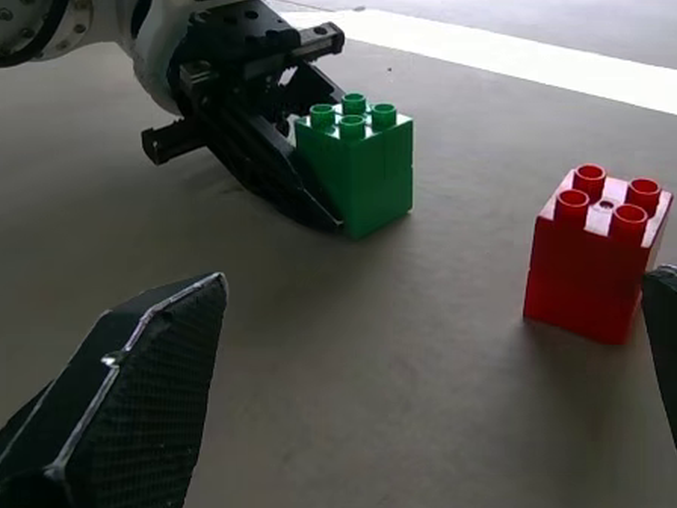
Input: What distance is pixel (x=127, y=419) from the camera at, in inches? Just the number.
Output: 2.7
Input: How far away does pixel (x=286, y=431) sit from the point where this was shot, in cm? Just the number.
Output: 16.0
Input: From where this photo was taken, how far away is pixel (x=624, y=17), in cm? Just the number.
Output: 41.8
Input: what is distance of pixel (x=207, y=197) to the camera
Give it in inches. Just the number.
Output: 10.5
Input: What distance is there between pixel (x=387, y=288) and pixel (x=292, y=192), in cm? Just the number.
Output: 5.7
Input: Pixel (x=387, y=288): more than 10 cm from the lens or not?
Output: yes
